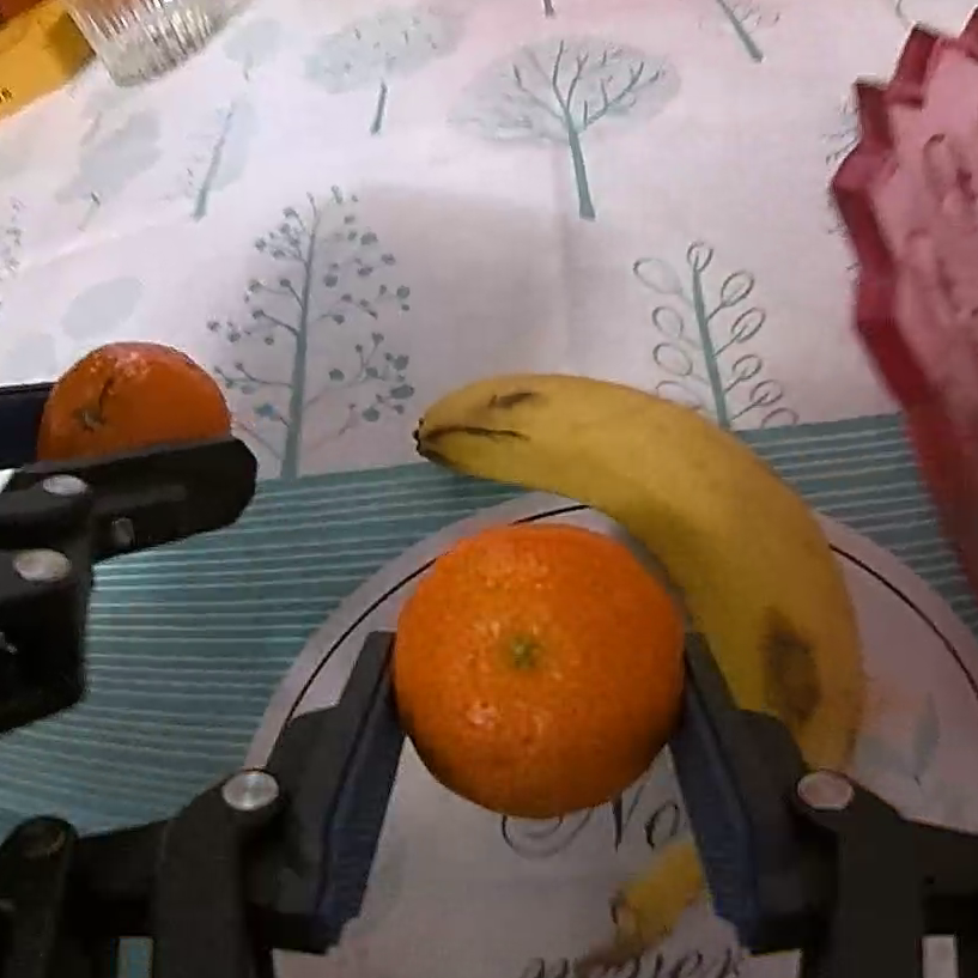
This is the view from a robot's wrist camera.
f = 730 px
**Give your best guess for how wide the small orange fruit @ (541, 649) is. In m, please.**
Looks like 0.042 meters.

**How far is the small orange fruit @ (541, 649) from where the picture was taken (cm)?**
The camera is 9.6 centimeters from the small orange fruit @ (541, 649).

